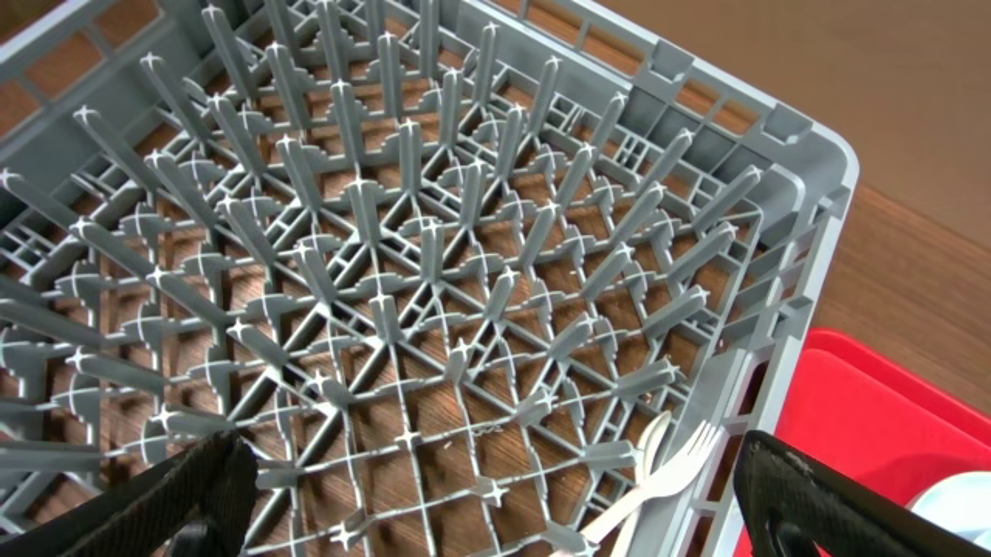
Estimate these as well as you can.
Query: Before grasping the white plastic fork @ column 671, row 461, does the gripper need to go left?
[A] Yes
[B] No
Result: B
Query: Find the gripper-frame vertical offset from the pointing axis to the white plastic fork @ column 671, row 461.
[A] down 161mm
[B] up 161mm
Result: A
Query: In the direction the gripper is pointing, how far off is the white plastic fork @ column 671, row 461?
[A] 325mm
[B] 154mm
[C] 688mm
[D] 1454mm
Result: B
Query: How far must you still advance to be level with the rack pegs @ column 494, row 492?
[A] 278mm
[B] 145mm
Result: B
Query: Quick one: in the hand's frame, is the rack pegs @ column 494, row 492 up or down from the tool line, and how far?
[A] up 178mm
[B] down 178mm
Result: B
